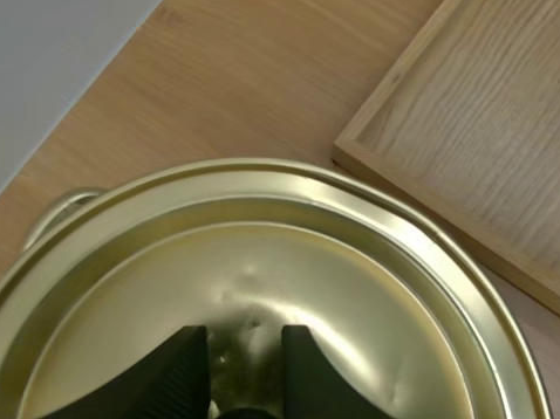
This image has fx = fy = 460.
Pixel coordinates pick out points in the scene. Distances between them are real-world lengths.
Determine the distance from the spot at (472, 214) to the spot at (237, 8).
Answer:
7.1 inches.
Determine the distance from the spot at (131, 28) to the spot at (108, 324).
Answer:
8.1 inches.
Determine the distance from the spot at (373, 142) to the spot at (346, 225).
Answer:
4.4 inches.
Let me know whether the spot at (472, 214) is farther from the camera than 14 inches.
Answer:
No.
